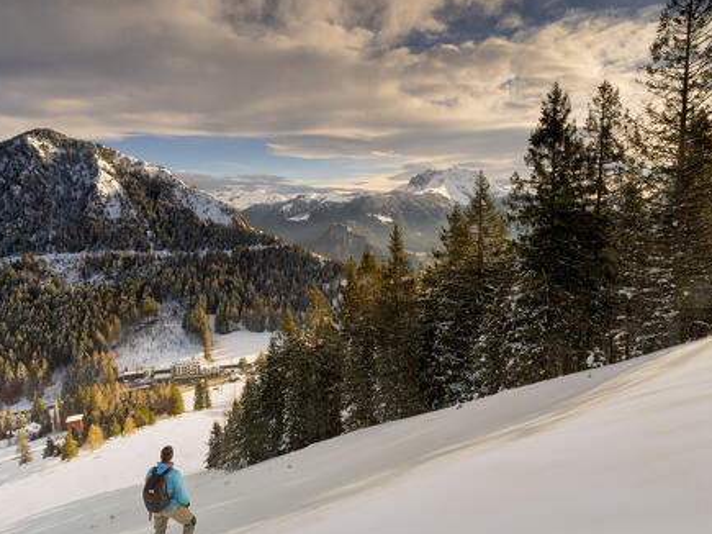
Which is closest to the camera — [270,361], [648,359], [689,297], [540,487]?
[540,487]

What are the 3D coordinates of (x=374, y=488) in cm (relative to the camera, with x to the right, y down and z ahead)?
(26, 307, 545)

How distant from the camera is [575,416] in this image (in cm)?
571

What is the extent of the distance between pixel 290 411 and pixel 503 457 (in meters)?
29.3

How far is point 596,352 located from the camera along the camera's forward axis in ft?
54.9

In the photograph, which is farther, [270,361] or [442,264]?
[270,361]

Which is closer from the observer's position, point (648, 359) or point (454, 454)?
point (454, 454)

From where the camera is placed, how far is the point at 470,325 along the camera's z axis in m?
22.3

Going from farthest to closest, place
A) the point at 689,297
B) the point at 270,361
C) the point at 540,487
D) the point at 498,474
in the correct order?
the point at 270,361 → the point at 689,297 → the point at 498,474 → the point at 540,487

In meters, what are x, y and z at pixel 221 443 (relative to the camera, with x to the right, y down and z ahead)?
(-15.28, 20.24, 46.11)

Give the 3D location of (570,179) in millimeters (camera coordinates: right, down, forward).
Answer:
(9386, -3805, 16726)

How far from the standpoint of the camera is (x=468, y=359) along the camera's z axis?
2202 cm

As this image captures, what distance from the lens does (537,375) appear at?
1837 cm

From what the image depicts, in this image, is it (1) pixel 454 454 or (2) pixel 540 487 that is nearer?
(2) pixel 540 487

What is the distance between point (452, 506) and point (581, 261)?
15.8m

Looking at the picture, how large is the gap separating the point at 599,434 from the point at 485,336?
16.2 metres

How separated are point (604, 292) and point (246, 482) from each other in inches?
621

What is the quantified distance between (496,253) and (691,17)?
484 inches

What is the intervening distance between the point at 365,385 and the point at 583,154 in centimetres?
1851

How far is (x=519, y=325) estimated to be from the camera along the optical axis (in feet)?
61.0

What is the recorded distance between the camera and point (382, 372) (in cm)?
2389

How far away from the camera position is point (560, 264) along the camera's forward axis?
55.5ft

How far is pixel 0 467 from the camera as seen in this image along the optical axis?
7978cm
